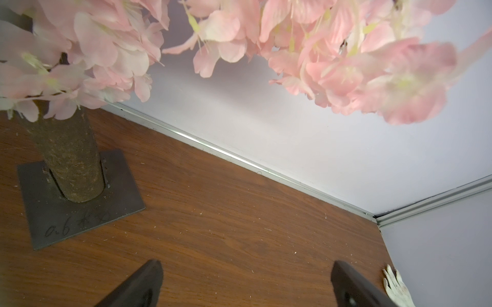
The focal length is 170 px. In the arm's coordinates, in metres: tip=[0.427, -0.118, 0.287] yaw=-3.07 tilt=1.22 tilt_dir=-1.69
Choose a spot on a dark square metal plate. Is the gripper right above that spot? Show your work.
Dark square metal plate: at (59, 219)
Going straight down, the gripper lands at: (171, 298)
Error right in the picture ≈ -0.190 m
Error up in the picture ≈ 0.088 m
Picture right, in the arm's axes = (cos(yaw), sin(yaw)) = (cos(-3.07), sin(-3.07)) = (-0.997, -0.072)
Picture up, in the arm's axes = (-sin(yaw), cos(yaw)) = (0.072, -0.997)
Move = error right × picture right + error up × picture up = -0.190 × (-0.997, -0.072) + 0.088 × (0.072, -0.997) = (0.196, -0.074) m
New position = tip + move = (0.427, -0.118) + (0.196, -0.074) = (0.623, -0.192) m
Distance to move = √(0.196² + (-0.074)²) = 0.210 m
Lined up (within 0.02 m)? 0.210 ≥ 0.02, so no
